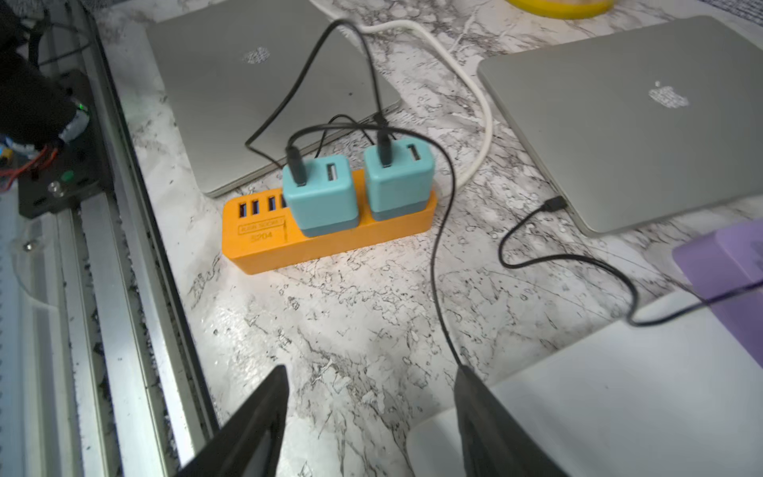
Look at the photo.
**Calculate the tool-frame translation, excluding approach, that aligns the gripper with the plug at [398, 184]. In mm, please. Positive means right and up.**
15, 39

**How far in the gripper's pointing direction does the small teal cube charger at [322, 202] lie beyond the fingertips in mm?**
89

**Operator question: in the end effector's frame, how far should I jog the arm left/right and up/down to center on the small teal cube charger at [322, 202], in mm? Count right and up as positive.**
-32, 31

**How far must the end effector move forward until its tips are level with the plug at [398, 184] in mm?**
97

